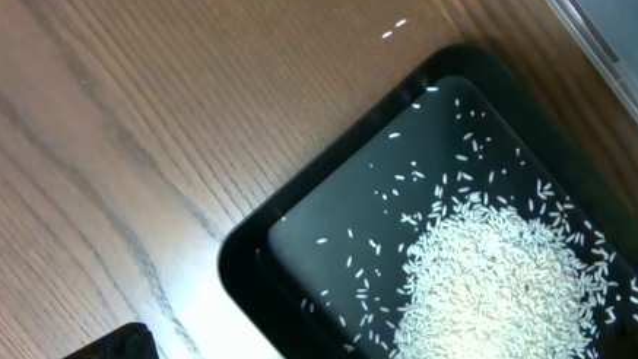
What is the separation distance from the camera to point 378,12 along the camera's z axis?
277mm

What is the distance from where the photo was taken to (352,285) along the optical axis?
0.943 ft

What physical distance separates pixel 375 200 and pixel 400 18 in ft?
0.36

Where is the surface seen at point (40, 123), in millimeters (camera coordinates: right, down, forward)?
(-173, -35, 316)

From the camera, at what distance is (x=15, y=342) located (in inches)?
12.96

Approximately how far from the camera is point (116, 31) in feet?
1.00

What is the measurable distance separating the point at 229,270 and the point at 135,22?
0.16 metres

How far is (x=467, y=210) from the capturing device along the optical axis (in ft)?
0.90

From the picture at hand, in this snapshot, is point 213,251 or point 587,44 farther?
point 213,251

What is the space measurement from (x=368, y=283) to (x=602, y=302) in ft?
0.46

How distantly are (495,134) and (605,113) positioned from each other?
0.215 ft

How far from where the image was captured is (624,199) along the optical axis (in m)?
0.26

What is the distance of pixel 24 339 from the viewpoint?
0.33 metres

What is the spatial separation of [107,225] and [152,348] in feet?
0.77

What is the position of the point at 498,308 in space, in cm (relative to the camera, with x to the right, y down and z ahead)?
(10.8, 7.7, 27.3)

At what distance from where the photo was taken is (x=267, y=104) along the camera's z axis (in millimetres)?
291

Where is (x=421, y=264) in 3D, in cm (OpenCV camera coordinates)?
(6.2, 5.1, 28.0)

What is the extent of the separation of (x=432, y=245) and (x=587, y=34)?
0.15m

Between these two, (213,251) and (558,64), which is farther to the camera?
(213,251)

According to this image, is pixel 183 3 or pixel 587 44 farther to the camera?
pixel 183 3

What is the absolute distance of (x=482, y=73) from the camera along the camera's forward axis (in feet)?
0.86
